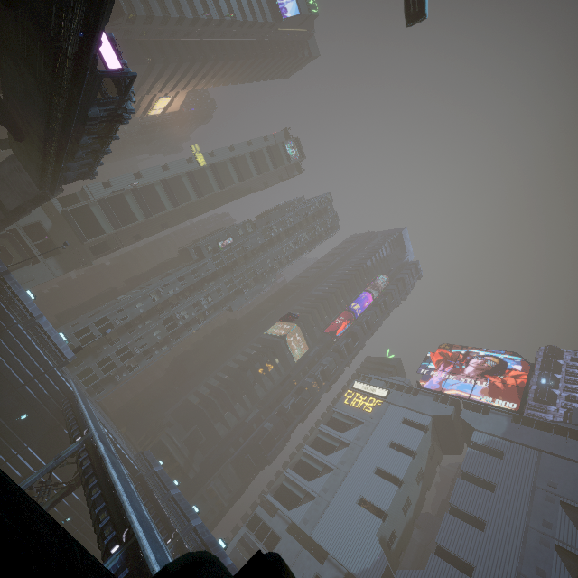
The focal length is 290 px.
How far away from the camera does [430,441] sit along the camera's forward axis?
190ft

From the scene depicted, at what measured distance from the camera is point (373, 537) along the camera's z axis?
44406 millimetres

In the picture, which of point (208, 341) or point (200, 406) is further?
point (208, 341)

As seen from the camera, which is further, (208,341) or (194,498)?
(208,341)

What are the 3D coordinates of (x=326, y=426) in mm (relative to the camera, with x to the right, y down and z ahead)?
(8600, 31602, 66312)

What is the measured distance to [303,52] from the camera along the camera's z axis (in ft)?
260

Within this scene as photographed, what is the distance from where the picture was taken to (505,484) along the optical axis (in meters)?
44.0

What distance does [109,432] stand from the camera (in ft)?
120

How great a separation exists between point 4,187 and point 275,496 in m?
64.3

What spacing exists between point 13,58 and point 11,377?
1177 inches

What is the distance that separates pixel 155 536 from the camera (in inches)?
671

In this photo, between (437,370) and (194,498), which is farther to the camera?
(437,370)

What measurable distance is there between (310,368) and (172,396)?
34836 mm

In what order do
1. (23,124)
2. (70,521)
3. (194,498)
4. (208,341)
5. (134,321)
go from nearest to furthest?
(23,124) → (70,521) → (134,321) → (194,498) → (208,341)

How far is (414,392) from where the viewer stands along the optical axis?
66812 mm

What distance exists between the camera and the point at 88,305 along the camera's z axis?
6025 centimetres

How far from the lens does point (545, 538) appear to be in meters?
37.3

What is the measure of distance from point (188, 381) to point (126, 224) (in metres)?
37.4

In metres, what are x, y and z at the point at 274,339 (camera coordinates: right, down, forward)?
(-4.03, 13.57, 78.25)

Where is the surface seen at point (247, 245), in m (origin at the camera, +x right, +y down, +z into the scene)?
(-9.70, -10.12, 66.75)

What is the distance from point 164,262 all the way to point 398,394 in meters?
64.3

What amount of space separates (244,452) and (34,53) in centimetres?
6728

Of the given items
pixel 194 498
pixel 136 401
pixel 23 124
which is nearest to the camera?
pixel 23 124
